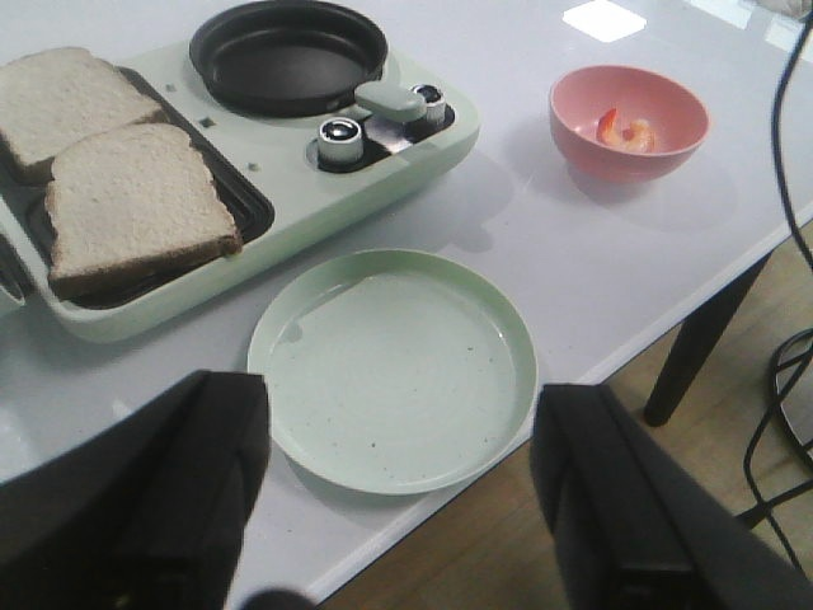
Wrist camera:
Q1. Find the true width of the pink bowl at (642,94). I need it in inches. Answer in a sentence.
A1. To fit around the pink bowl at (642,94), the fingers should spread 5 in.

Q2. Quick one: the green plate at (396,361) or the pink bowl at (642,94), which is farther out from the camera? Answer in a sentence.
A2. Depth comparison of the pink bowl at (642,94) and the green plate at (396,361): the farther is the pink bowl.

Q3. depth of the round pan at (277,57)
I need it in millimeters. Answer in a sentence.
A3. The camera sees the round pan at (277,57) at a depth of 562 mm.

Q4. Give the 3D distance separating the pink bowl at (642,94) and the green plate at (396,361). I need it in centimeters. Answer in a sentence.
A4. The real-world distance between the pink bowl at (642,94) and the green plate at (396,361) is approximately 36 cm.

